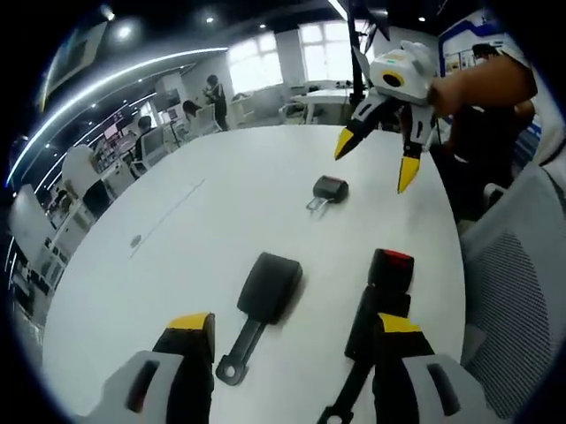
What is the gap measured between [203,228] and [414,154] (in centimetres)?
34.3

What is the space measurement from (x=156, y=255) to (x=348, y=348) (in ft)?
1.082

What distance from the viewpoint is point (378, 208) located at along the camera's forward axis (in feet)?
0.918

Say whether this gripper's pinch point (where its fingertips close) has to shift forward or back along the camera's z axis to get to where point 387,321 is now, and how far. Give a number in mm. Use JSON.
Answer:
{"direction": "back", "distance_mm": 30}

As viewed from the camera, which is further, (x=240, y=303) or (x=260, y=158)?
(x=260, y=158)

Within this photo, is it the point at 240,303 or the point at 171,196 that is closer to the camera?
the point at 240,303

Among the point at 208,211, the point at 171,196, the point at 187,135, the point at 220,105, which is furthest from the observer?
the point at 220,105

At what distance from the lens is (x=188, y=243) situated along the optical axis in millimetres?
284

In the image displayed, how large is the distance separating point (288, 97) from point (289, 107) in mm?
204

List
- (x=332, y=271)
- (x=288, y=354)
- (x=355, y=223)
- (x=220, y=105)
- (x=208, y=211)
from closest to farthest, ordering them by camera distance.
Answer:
(x=288, y=354)
(x=332, y=271)
(x=355, y=223)
(x=208, y=211)
(x=220, y=105)

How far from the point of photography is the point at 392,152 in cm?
42.4

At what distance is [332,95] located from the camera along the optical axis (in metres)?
1.615

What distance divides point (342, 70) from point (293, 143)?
14.203ft

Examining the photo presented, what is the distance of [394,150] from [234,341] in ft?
1.786

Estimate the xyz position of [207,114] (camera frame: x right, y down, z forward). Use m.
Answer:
(-1.174, -1.535, 2.085)

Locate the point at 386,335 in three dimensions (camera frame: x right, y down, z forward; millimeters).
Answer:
(48, 56, 74)

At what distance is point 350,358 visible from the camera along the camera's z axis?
0.132 metres

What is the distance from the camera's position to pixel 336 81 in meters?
3.240

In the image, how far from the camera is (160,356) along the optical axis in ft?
0.161

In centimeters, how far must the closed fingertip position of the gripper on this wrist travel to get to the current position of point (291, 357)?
7.9

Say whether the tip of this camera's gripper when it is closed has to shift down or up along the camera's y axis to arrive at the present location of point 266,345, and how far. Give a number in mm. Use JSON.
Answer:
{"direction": "down", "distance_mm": 65}

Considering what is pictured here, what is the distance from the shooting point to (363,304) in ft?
0.501

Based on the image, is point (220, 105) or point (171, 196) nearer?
point (171, 196)

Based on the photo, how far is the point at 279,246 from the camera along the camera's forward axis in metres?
0.253

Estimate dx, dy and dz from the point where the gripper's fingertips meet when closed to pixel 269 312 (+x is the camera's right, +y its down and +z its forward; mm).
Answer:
(-26, 29, 57)

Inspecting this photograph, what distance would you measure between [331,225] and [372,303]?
0.140 meters

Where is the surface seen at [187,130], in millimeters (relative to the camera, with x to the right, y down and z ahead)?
(-1566, -1427, 2250)
